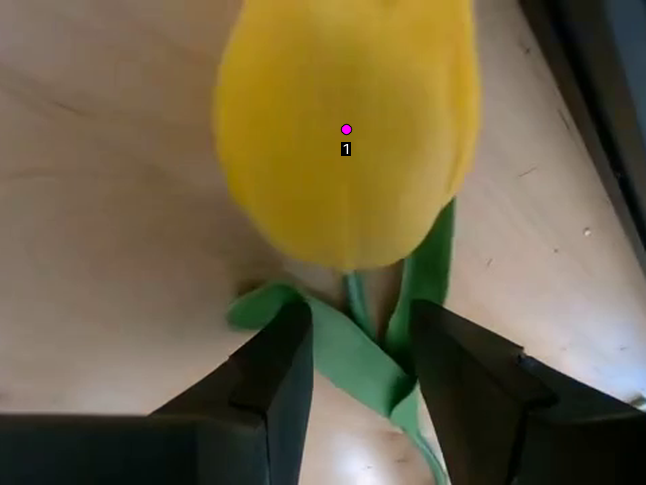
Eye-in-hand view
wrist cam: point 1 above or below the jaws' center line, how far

5.0 centimeters up in the wrist view.

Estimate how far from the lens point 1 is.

The depth is 6.6 centimeters.

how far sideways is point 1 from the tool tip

Looks like 0.6 centimeters left.

